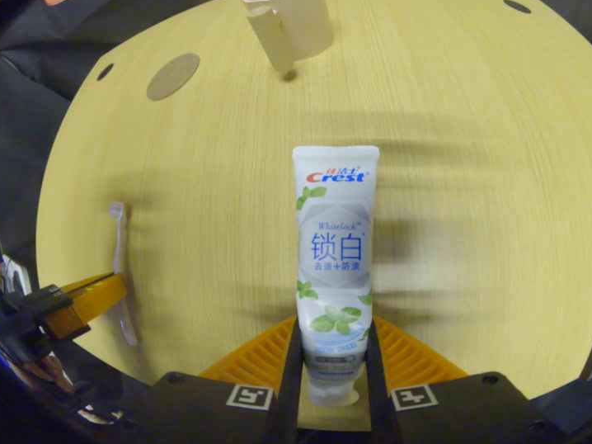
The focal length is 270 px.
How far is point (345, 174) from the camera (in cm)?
10.9
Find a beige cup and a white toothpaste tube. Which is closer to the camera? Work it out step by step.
Beige cup: at (293, 35), depth ≈ 16.1 cm
White toothpaste tube: at (333, 169), depth ≈ 11.0 cm
Comparison: 11.0 < 16.1
Closer: white toothpaste tube
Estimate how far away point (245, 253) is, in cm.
16.9
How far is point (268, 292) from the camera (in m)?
0.163
